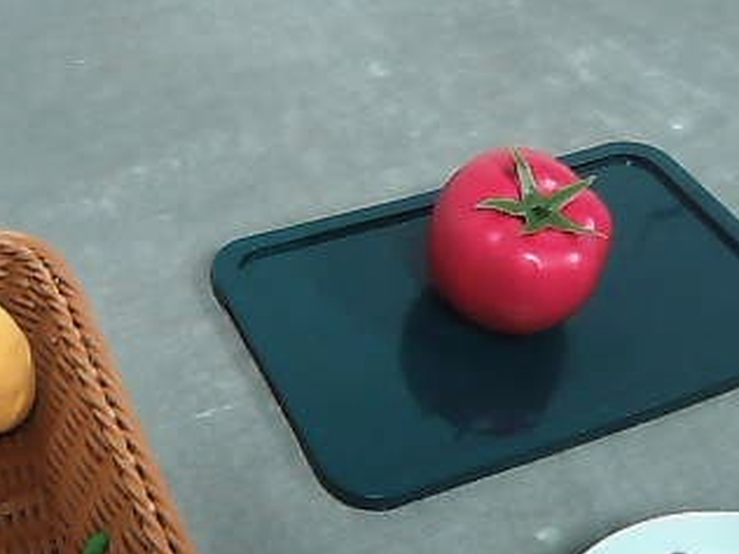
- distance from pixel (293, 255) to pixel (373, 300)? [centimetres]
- The actual distance between pixel (293, 255) and pixel (373, 300) is close to 4.9 cm.
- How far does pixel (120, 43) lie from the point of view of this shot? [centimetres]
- Along the camera's viewing axis, pixel (120, 43) is 66.7 cm out.
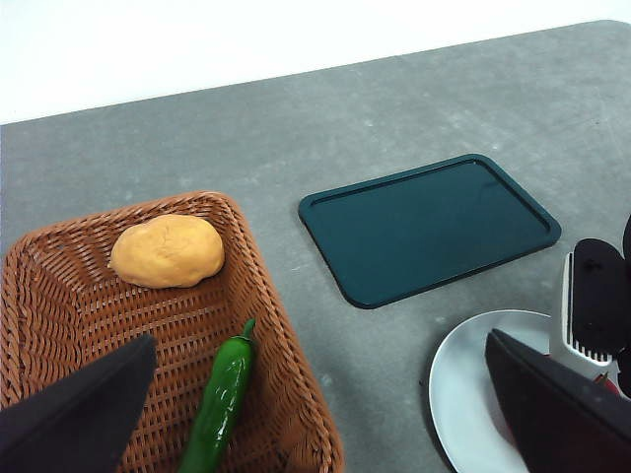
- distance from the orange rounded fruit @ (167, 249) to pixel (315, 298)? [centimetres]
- The actual distance between the orange rounded fruit @ (167, 249) and pixel (315, 298) is close to 14.8 cm.
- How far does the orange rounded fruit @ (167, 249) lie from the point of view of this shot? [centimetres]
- Along the camera's viewing axis, the orange rounded fruit @ (167, 249) is 38.4 cm out.
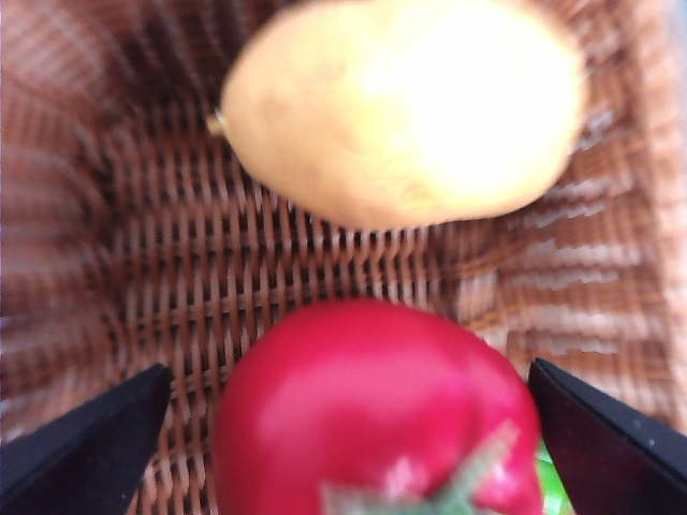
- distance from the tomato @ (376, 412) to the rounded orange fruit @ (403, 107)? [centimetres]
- The actual distance between the tomato @ (376, 412) and the rounded orange fruit @ (403, 107) is close to 6.5 cm.
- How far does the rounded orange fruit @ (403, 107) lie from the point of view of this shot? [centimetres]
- Along the camera's viewing axis, the rounded orange fruit @ (403, 107) is 10.9 cm out.
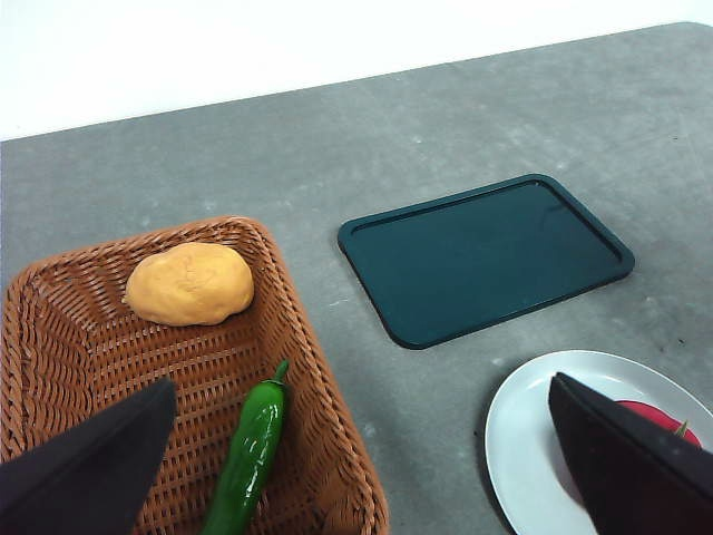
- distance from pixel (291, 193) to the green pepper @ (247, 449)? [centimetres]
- The actual distance between pixel (291, 193) and the green pepper @ (247, 449) is close to 31.9 cm.
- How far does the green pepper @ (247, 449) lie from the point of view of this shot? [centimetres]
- Along the camera's viewing axis, the green pepper @ (247, 449) is 32.8 cm out.
